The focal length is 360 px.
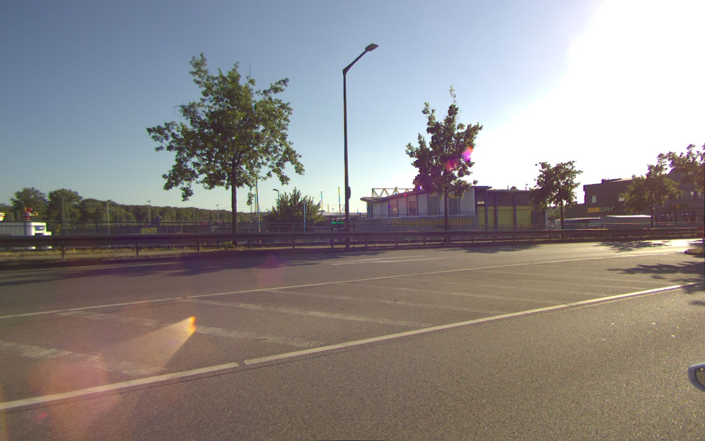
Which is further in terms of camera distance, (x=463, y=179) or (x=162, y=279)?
(x=463, y=179)

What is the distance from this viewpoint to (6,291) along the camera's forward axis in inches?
265

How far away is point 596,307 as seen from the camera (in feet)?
21.2

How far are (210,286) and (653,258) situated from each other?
667 inches

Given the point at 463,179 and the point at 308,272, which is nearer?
the point at 308,272

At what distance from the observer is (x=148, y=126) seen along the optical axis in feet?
44.7

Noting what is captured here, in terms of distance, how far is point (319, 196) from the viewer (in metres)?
43.5

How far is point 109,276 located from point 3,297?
7.00 feet

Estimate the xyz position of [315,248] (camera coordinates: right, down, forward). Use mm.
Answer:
(-1732, 1088, 15829)

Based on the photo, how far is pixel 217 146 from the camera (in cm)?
1453

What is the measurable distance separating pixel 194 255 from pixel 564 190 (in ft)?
86.3

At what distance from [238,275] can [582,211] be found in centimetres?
5925

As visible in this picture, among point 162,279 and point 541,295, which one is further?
point 162,279

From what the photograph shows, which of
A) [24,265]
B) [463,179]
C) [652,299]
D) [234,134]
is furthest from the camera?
[463,179]

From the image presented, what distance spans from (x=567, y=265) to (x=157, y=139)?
15.6m

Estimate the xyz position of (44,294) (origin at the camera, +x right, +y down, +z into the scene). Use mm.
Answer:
(-5708, 1258, 6637)

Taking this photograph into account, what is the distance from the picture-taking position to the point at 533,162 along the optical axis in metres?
28.9

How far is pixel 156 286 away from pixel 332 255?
6850 millimetres

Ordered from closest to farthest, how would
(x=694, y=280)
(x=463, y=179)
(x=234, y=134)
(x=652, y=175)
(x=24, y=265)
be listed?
(x=694, y=280) → (x=24, y=265) → (x=234, y=134) → (x=463, y=179) → (x=652, y=175)

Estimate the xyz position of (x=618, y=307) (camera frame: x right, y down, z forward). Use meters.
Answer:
(4.69, 1.44, 6.44)

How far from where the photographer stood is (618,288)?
322 inches

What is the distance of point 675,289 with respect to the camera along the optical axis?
826 cm

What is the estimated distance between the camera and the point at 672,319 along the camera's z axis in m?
5.69
